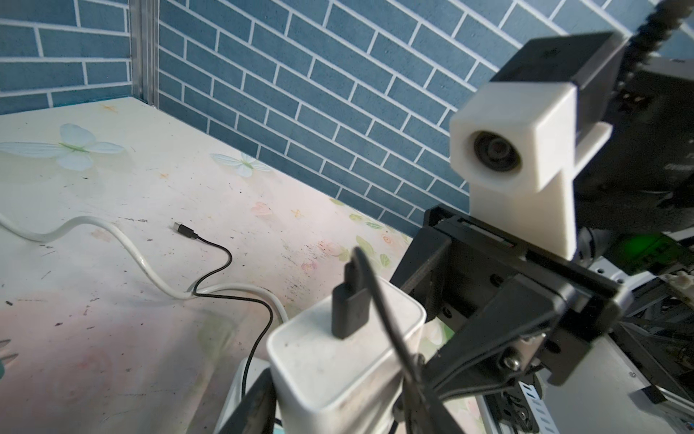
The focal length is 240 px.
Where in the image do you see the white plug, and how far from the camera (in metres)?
(322, 368), 0.073 metres

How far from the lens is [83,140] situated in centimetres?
35.3

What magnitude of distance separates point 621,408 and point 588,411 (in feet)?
0.42

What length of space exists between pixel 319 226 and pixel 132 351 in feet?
1.00

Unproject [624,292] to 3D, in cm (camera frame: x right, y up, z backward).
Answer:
(12.4, -2.2, -10.5)

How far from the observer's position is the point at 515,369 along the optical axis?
12.1 centimetres

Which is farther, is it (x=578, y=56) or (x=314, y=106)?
(x=314, y=106)

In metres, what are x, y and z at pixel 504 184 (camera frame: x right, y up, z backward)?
(0.065, 0.019, -0.094)

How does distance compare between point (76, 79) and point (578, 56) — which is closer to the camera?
point (578, 56)

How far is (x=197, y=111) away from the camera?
1.836 ft

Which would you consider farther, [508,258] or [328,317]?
[508,258]

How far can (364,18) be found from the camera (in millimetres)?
437

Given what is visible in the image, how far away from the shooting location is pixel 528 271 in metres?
0.12

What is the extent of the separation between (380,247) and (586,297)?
39.1 cm

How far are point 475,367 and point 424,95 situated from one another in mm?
501

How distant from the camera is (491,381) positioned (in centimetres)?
12.4

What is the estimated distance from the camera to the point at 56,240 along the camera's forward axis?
9.30 inches

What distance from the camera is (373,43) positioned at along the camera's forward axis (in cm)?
45.4
